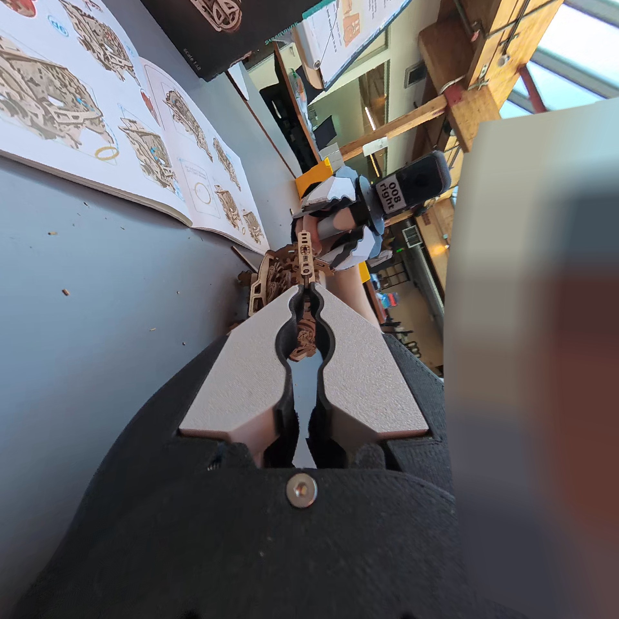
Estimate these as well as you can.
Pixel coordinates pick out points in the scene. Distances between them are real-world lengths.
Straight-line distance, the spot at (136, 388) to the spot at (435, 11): 6.248 meters.
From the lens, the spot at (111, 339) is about 0.113 meters away.
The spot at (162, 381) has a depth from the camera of 0.129 meters.
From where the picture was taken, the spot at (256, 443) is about 0.070 meters away.
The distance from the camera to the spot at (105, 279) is 0.119 meters.
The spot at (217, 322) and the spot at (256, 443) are 0.131 meters apart.
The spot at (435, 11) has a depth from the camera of 3.926 meters.
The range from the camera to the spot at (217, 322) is 0.187 meters.
